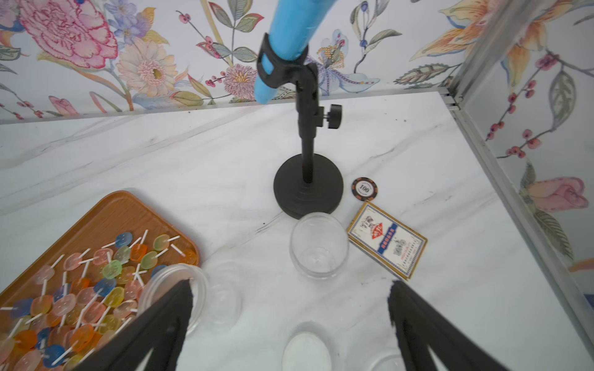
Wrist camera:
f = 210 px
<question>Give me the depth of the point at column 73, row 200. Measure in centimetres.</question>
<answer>About 37 cm.</answer>
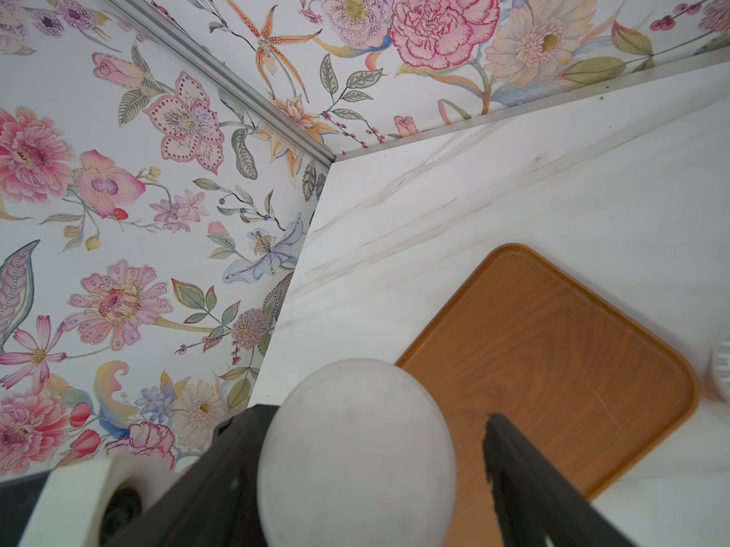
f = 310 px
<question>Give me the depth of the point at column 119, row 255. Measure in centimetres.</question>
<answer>About 58 cm.</answer>
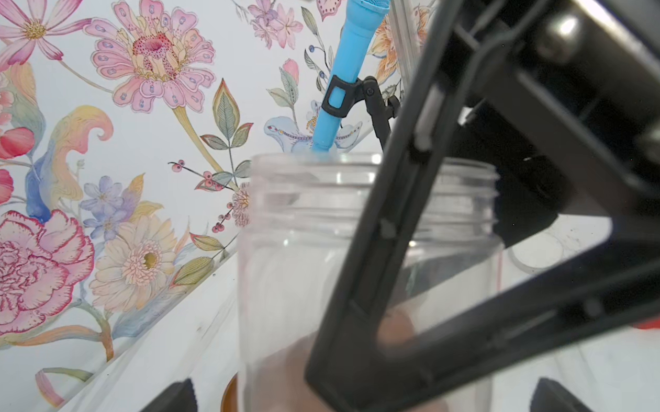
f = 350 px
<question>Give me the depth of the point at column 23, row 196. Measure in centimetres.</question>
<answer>About 45 cm.</answer>
